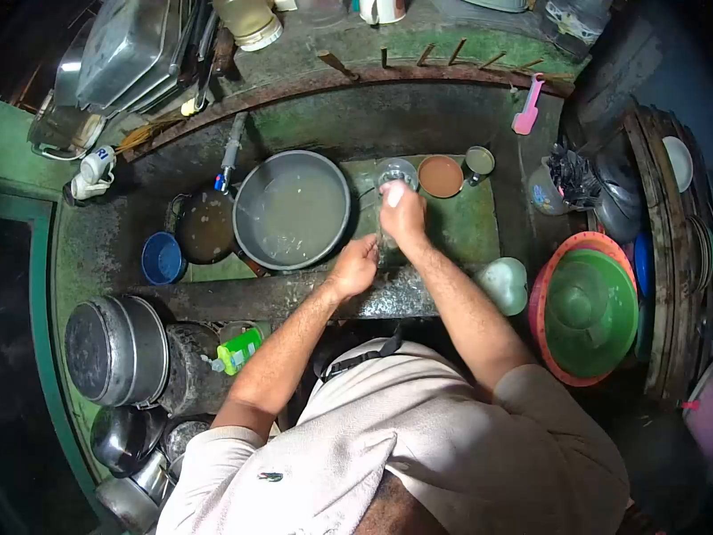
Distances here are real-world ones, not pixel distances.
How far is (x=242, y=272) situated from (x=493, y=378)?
3.086ft

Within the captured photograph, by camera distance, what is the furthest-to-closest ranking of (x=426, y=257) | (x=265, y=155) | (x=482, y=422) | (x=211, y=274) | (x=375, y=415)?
(x=211, y=274), (x=265, y=155), (x=426, y=257), (x=375, y=415), (x=482, y=422)

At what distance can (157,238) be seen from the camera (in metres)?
1.01

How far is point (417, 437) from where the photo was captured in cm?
20.2

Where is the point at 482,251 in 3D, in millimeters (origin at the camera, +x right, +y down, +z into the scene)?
(440, -60, 883)

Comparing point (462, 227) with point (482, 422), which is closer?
point (482, 422)

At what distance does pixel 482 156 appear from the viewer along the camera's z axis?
31.18 inches

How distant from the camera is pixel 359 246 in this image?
17.52 inches

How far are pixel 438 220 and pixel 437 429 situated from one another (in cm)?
79.7

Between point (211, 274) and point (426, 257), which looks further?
point (211, 274)

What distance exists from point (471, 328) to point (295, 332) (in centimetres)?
25.7

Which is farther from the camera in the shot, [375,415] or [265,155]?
[265,155]

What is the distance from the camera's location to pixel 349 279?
42.1 cm

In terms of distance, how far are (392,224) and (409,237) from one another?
3.7 centimetres

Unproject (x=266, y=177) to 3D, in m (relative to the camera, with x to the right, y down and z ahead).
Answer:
(-0.319, -0.323, 0.906)

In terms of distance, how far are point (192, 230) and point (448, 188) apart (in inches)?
38.65

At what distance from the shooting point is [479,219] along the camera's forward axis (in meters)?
0.89

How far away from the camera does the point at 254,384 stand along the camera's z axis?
33.3 centimetres

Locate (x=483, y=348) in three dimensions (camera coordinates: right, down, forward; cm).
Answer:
(17.8, 11.0, 34.2)

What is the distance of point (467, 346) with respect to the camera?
36.4cm

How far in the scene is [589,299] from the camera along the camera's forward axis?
507 mm

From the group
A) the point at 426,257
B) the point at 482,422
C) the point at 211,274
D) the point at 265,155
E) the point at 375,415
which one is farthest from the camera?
the point at 211,274

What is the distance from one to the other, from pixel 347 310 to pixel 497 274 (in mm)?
409
